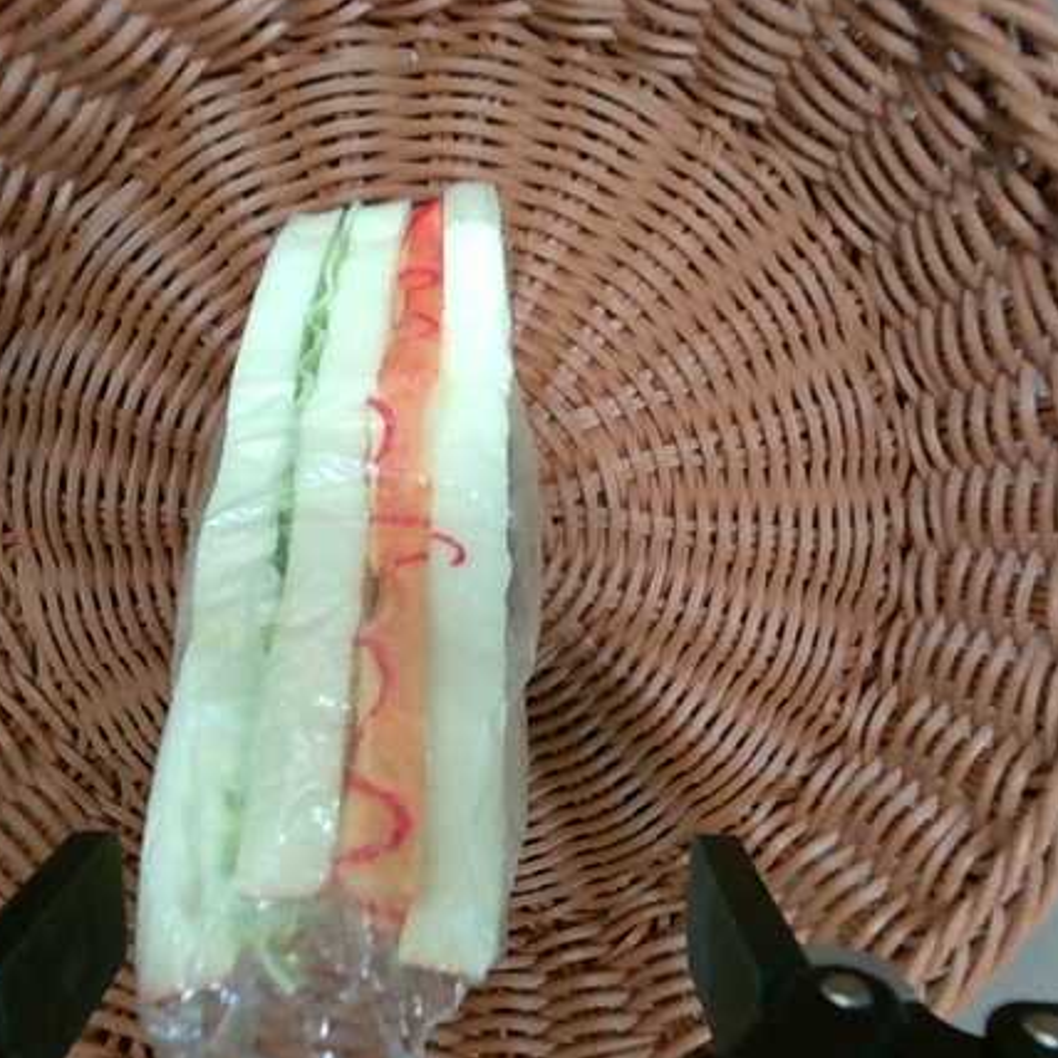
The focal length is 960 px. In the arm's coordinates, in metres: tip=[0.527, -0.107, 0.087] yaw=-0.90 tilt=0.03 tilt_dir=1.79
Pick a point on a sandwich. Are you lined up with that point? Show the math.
Sandwich: pixel (353, 630)
Where the gripper would land: (413, 848)
Error right in the image: about -0.006 m
Error up in the image: about 0.042 m
Image right, in the arm's axes = (cos(yaw), sin(yaw)) = (cos(-0.90), sin(-0.90)) = (0.622, -0.783)
Image up, in the arm's axes = (-sin(yaw), cos(yaw)) = (0.783, 0.622)
Move = error right * image right + error up * image up = -0.006 * (0.622, -0.783) + 0.042 * (0.783, 0.622) = (0.029, 0.031) m
Goal = tip + move = (0.527, -0.107) + (0.029, 0.031) = (0.556, -0.076) m
Distance to move = sqrt(0.029^2 + 0.031^2) = 0.042 m
Lined up (within 0.02 m)? 0.042 >= 0.02, so no
